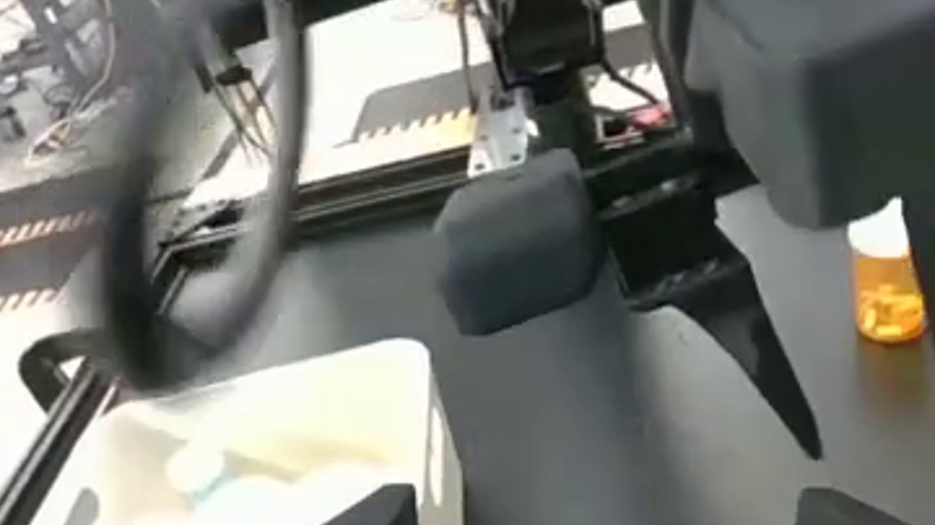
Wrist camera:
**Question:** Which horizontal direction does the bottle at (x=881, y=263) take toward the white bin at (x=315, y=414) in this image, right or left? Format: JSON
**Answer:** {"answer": "left"}

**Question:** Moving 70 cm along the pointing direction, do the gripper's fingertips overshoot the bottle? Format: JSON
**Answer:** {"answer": true}

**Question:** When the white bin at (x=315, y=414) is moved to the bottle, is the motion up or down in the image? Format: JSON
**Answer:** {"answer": "up"}

